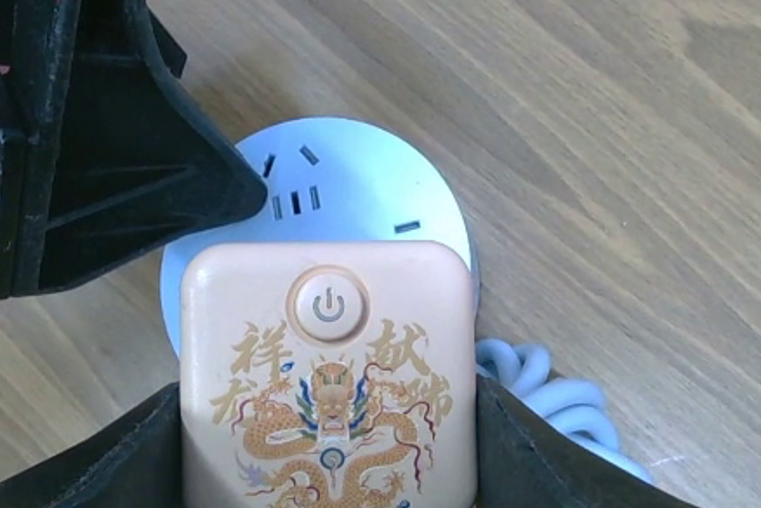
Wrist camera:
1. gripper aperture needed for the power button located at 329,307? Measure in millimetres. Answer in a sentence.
The real width of the power button located at 329,307 is roughly 13 mm.
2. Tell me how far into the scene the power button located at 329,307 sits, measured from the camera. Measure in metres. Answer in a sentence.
Along the camera's viewing axis, the power button located at 329,307 is 0.13 m out.
